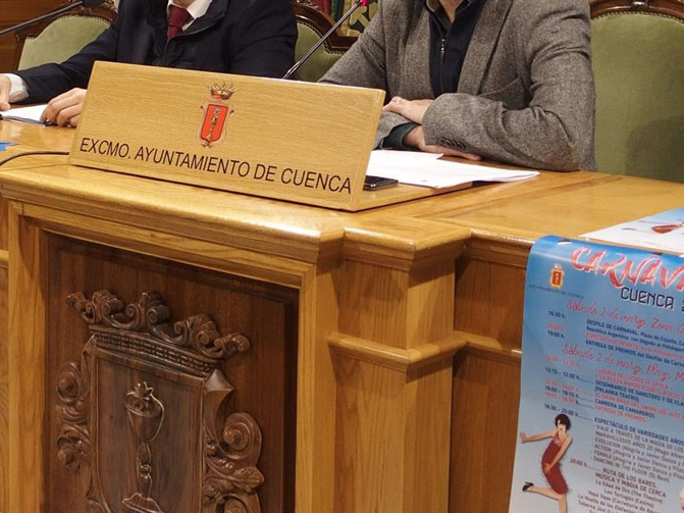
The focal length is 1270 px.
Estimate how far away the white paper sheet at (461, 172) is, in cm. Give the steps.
Opposite edges: (369, 155), (533, 177)
Actual size ≈ 25.7 cm
Apparent size = sqrt((533 - 369)^2 + (177 - 155)^2) = 165 px
Distance = focal length * actual size / apparent size = 1270 * 25.7 / 165 = 197.8 cm
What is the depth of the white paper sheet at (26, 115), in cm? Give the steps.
Opposite edges: (0, 114), (43, 114)
Actual size ≈ 8.7 cm
Apparent size = 43 - 0 = 43 px
Distance = focal length * actual size / apparent size = 1270 * 8.7 / 43 = 257.0 cm
